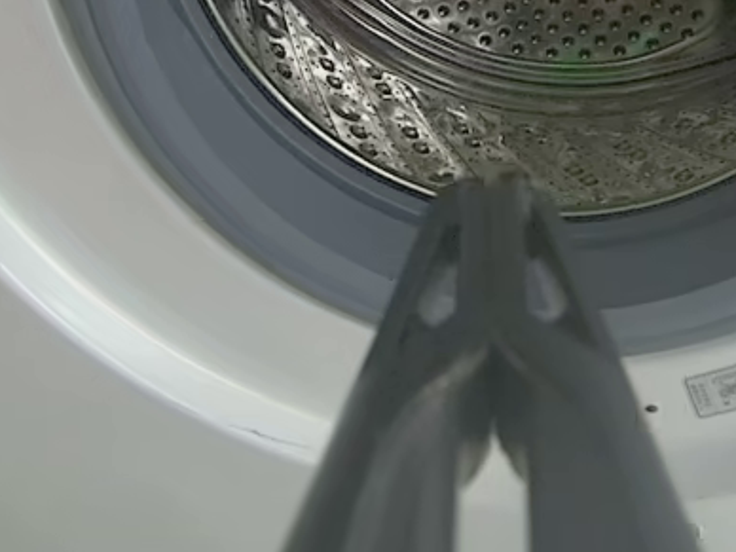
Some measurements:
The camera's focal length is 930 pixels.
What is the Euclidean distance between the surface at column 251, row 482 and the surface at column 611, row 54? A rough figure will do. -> 18 inches
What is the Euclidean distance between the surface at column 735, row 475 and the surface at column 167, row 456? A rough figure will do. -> 10 inches
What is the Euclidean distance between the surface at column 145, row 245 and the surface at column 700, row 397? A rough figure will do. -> 10 inches
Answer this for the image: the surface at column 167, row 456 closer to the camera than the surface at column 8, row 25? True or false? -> false
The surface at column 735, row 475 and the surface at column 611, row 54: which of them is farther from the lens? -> the surface at column 611, row 54
